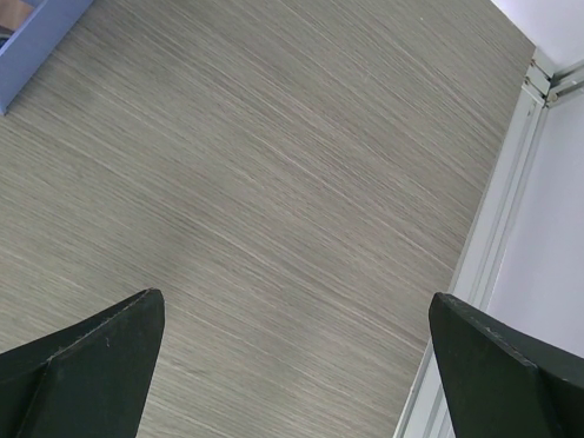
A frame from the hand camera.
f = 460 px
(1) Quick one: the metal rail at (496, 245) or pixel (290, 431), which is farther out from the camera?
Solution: The metal rail at (496, 245) is further.
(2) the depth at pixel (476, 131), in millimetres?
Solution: Estimated at 508 mm.
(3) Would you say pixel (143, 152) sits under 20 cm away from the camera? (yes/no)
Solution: No.
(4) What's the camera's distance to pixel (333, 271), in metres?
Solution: About 0.406 m from the camera.
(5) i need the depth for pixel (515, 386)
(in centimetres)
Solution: 8.6 cm from the camera.
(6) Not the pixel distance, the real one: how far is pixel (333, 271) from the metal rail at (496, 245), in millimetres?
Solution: My estimate is 231 mm.
